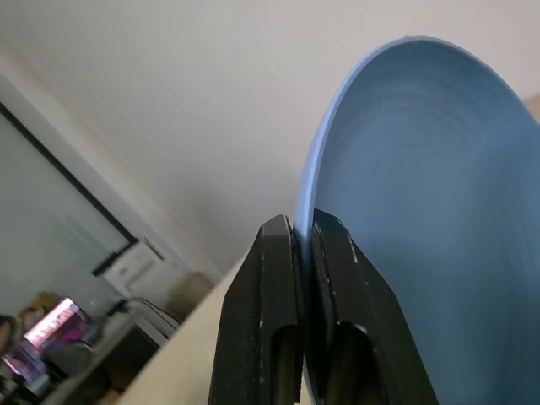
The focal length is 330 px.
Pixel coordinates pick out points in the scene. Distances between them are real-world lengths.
Any idea how far pixel (199,90) is from pixel (426,236)? Roughly is fine. Use a full sentence.
Answer:
The real-world distance between pixel (199,90) and pixel (426,236) is approximately 84 cm.
Any idea how far pixel (506,229) is from pixel (353,261)? Roughly is fine. Use a full sentence.
Answer:
The real-world distance between pixel (506,229) and pixel (353,261) is approximately 15 cm.
Any idea how far pixel (491,197) is from pixel (321,278)? Roughly is fine. Use a full sentence.
Answer:
The real-world distance between pixel (491,197) and pixel (321,278) is approximately 15 cm.
Let me know the depth of pixel (199,90). Roughly is fine. Use a full sentence.
Answer:
Measured from the camera, pixel (199,90) is 89 cm away.
Depth to pixel (353,261), please. Roughly is fine. Use a full sentence.
Answer:
The range from the camera to pixel (353,261) is 7 cm.
Camera distance of pixel (506,229)? Roughly is fine. Use a full sentence.
Answer:
Along the camera's viewing axis, pixel (506,229) is 17 cm out.
Depth estimate for pixel (426,236), please. Roughly is fine. Use a full sentence.
Answer:
In camera coordinates, pixel (426,236) has a depth of 15 cm.
Let me know the depth of pixel (473,281). Roughly is fine. Use a full sentence.
Answer:
The distance between the camera and pixel (473,281) comes out to 16 cm.
